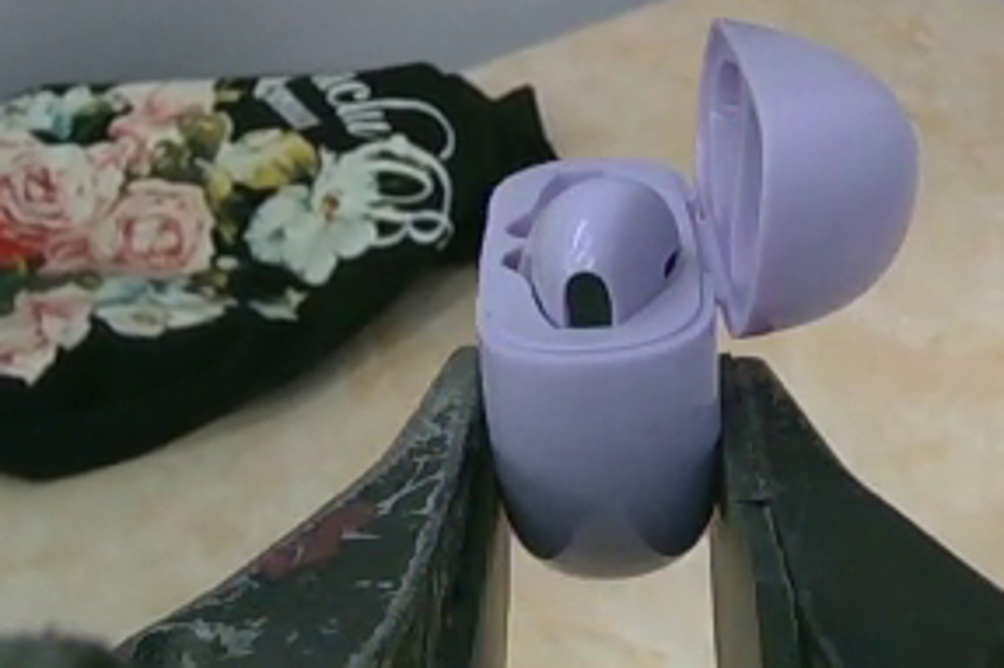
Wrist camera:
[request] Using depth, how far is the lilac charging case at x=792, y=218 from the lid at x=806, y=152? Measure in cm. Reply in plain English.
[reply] approx 0.6 centimeters
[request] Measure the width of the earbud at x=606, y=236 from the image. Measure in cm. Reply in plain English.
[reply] About 1.3 centimeters, judging by the image.
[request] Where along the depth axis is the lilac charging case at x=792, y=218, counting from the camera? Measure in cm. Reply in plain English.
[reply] It's roughly 10.9 centimeters from the lens.
